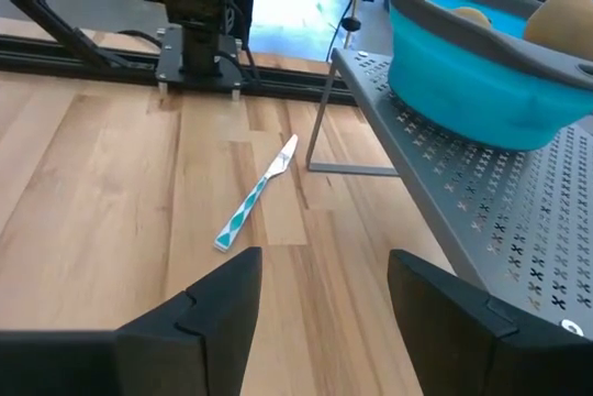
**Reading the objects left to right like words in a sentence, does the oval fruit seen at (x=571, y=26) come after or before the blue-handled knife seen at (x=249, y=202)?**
After

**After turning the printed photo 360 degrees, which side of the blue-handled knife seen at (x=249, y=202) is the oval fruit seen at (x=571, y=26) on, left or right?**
Right

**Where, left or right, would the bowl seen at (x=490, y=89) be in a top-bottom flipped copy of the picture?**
Right

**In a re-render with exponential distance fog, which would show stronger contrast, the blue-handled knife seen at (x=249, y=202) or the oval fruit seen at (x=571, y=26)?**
The oval fruit

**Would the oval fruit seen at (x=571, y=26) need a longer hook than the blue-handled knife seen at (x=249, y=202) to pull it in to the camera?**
No

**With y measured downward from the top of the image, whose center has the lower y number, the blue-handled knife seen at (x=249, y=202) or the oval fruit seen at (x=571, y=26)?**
The oval fruit

